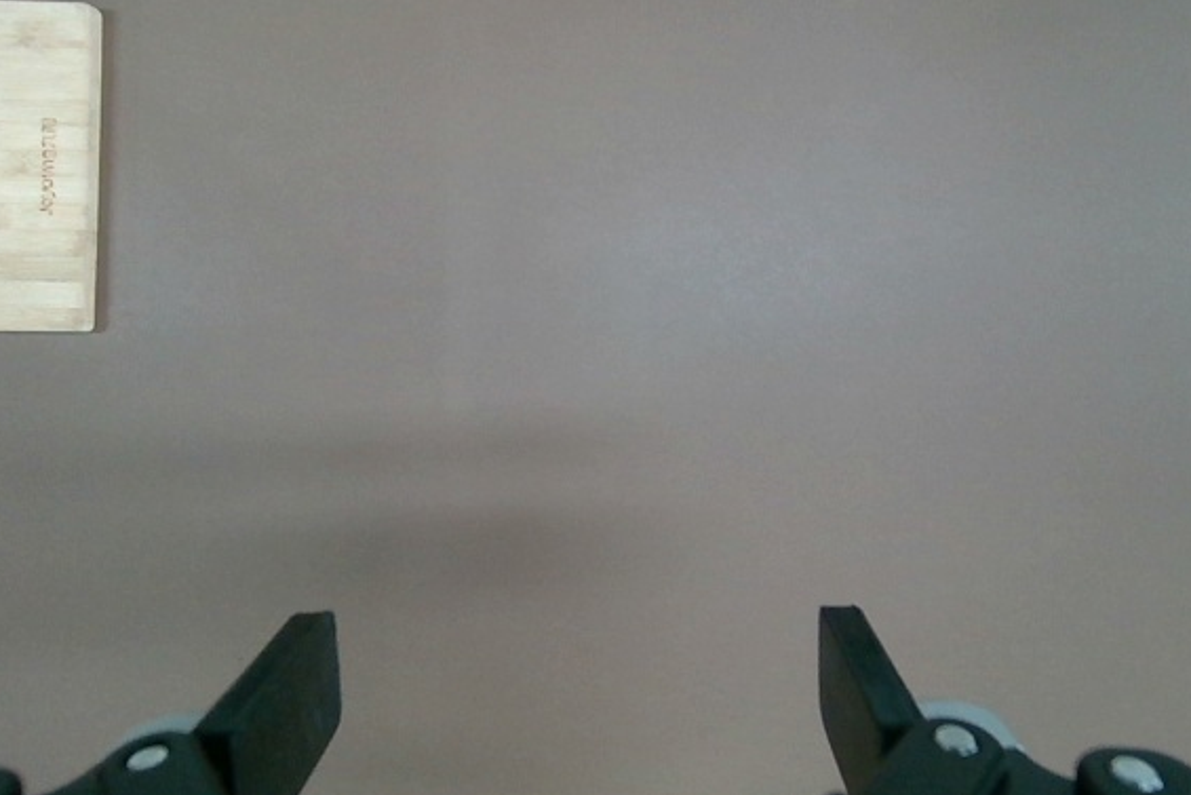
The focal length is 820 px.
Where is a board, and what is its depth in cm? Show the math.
Position in the image: (26, 55)
Endpoints: (27, 3), (27, 330)
Apparent span = 330 − 3 = 327 px
Real span ≈ 23.9 cm
Depth = focal length × real span / apparent span = 820 × 23.9 / 327 = 59.9 cm
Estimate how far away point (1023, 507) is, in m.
0.61
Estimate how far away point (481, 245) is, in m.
0.60
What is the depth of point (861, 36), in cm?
61.0
